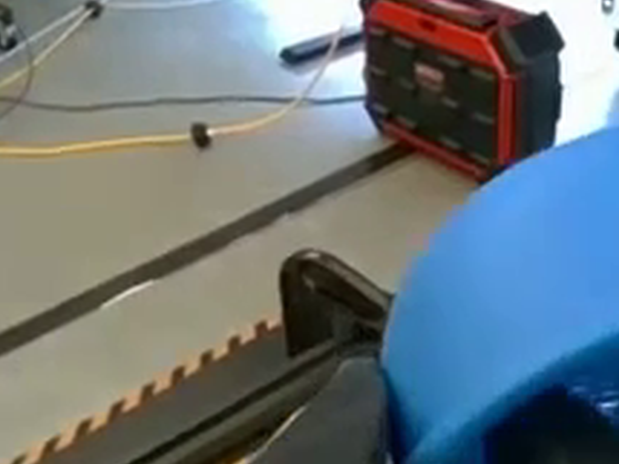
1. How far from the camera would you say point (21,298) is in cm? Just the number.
204
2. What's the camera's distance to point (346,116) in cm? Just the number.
264
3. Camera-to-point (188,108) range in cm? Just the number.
273
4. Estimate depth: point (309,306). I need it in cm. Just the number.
49
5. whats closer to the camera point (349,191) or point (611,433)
point (611,433)
